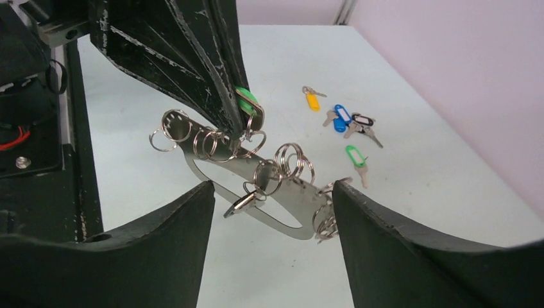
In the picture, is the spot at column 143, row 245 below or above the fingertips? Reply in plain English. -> In the picture, the spot at column 143, row 245 is below the fingertips.
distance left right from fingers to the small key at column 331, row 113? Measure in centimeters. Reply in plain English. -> Measured sideways from the fingers, the position of the small key at column 331, row 113 is 11.2 cm to the right.
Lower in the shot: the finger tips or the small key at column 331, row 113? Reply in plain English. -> The finger tips are lower in the shot.
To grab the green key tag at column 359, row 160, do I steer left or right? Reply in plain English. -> From the hand's current position, the green key tag at column 359, row 160 is to the right.
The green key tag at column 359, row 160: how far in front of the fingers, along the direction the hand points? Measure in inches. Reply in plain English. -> Looking down the gripper's axis, the fingertips are behind the green key tag at column 359, row 160 by 8.6 in.
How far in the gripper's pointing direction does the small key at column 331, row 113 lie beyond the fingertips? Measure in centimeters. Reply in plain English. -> To be level with the small key at column 331, row 113, the gripper must still advance 32.6 cm.
